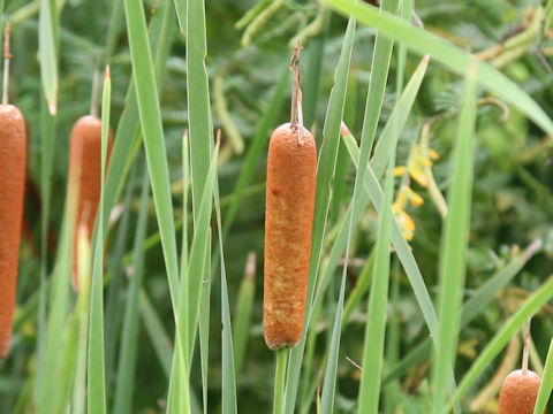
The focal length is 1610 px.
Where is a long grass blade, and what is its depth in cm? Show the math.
Location: (470, 307)
Opposite edges: (385, 383), (540, 243)
Size in the image = √((540 − 385)² + (383 − 243)²) = 209 px
True size ≈ 15.5 cm
Distance = focal length × true size ÷ size in the image = 1610 × 15.5 ÷ 209 = 119.4 cm
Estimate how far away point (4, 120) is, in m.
1.07
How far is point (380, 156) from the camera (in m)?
1.05
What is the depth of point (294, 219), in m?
0.96
